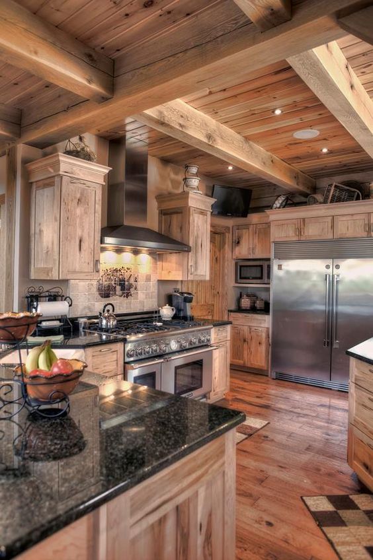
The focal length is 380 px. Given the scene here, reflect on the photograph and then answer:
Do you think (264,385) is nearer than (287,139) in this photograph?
No

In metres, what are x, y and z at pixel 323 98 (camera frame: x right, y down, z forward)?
(0.95, -1.26, 2.65)

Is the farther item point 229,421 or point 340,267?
point 340,267

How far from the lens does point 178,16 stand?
201cm

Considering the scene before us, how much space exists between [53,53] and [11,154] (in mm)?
1447

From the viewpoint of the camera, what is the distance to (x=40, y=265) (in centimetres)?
313

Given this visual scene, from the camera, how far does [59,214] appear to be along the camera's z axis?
9.89 ft

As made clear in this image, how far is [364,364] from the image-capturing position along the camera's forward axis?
2510 millimetres

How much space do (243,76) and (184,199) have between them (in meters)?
2.03

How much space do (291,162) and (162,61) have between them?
288 cm

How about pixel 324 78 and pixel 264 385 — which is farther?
pixel 264 385

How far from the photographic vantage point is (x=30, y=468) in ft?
3.33

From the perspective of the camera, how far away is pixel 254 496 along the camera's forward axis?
2.43 metres

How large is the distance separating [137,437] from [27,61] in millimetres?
2025

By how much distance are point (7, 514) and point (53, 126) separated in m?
2.77

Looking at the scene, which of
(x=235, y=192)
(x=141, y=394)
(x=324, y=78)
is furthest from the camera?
(x=235, y=192)

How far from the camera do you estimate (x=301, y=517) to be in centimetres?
223

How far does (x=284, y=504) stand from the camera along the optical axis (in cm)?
235

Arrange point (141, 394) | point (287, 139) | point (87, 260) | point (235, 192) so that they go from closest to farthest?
point (141, 394) < point (87, 260) < point (287, 139) < point (235, 192)

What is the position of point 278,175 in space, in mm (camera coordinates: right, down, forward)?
(1097, -1247, 4527)

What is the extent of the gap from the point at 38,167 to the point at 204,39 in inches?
68.8

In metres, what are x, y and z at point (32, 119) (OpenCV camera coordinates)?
(-1.26, -1.31, 3.12)

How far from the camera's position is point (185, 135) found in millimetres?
3193
